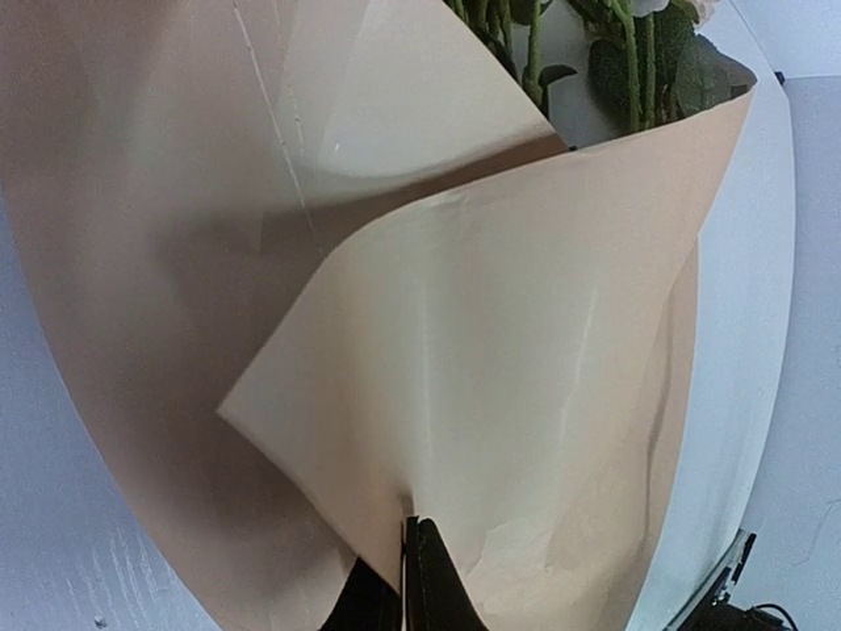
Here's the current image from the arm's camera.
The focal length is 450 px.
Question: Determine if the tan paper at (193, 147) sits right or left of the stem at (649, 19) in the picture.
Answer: left

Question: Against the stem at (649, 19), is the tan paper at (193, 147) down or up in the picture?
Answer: down

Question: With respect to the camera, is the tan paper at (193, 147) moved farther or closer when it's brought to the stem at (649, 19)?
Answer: farther

